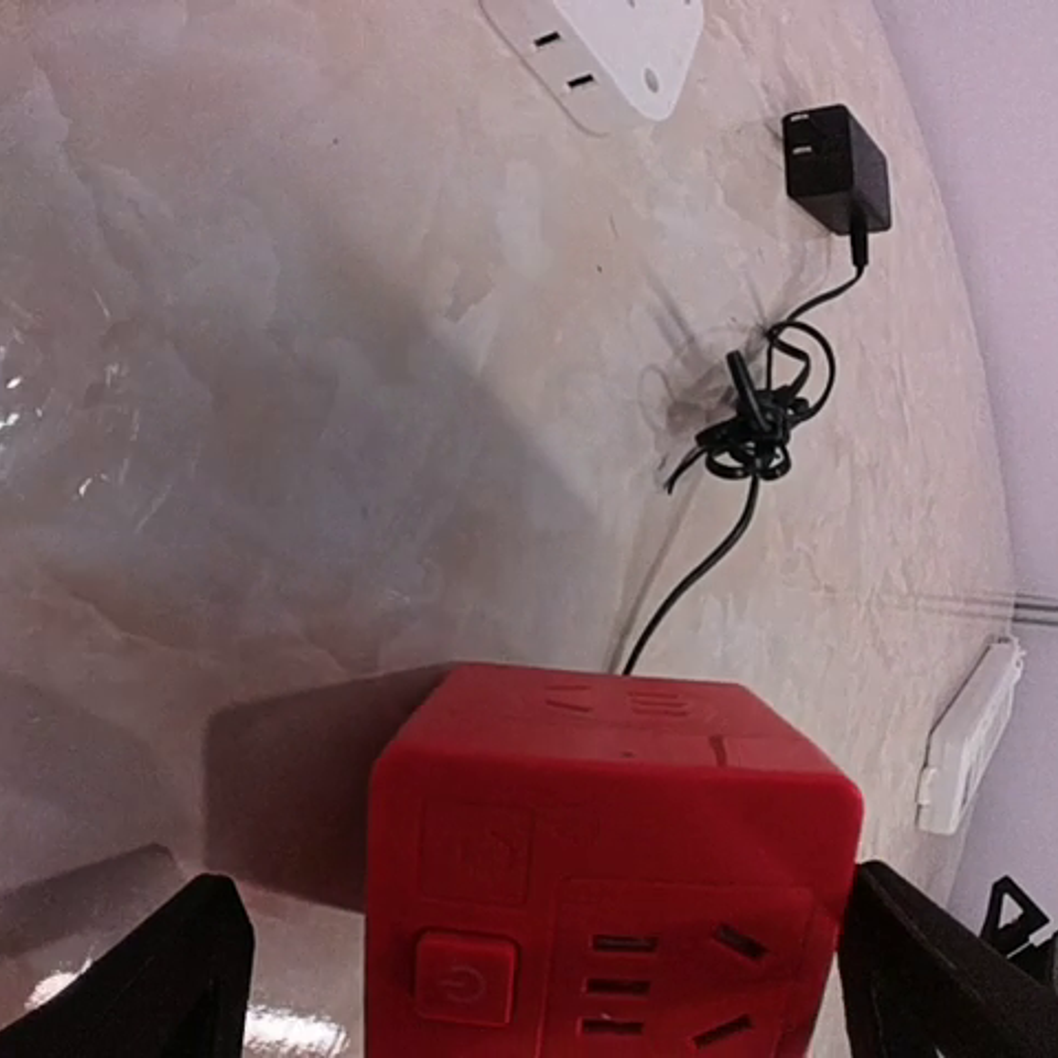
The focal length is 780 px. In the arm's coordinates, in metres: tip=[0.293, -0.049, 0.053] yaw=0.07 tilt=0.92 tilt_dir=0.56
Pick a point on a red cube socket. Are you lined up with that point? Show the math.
Red cube socket: pixel (611, 858)
Going straight down, the gripper lands at: (538, 916)
Error right in the picture ≈ -0.003 m
Error up in the picture ≈ 0.014 m
Picture right, in the arm's axes = (cos(yaw), sin(yaw)) = (cos(0.07), sin(0.07)) = (0.998, 0.070)
Picture up, in the arm's axes = (-sin(yaw), cos(yaw)) = (-0.070, 0.998)
Move = error right × picture right + error up × picture up = -0.003 × (0.998, 0.070) + 0.014 × (-0.070, 0.998) = (-0.004, 0.014) m
New position = tip + move = (0.293, -0.049) + (-0.004, 0.014) = (0.289, -0.035) m
Length of the move = √((-0.004)² + 0.014²) = 0.015 m
Lined up (within 0.02 m)? 0.015 < 0.02, so yes
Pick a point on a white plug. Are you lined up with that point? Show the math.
White plug: pixel (611, 60)
Going straight down, the gripper lands at: (538, 916)
Error right in the picture ≈ 0.058 m
Error up in the picture ≈ 0.146 m
Picture right, in the arm's axes = (cos(yaw), sin(yaw)) = (cos(0.07), sin(0.07)) = (0.998, 0.070)
Picture up, in the arm's axes = (-sin(yaw), cos(yaw)) = (-0.070, 0.998)
Move = error right × picture right + error up × picture up = 0.058 × (0.998, 0.070) + 0.146 × (-0.070, 0.998) = (0.048, 0.150) m
New position = tip + move = (0.293, -0.049) + (0.048, 0.150) = (0.341, 0.101) m
Length of the move = √(0.048² + 0.150²) = 0.157 m
Lined up (within 0.02 m)? 0.157 ≥ 0.02, so no
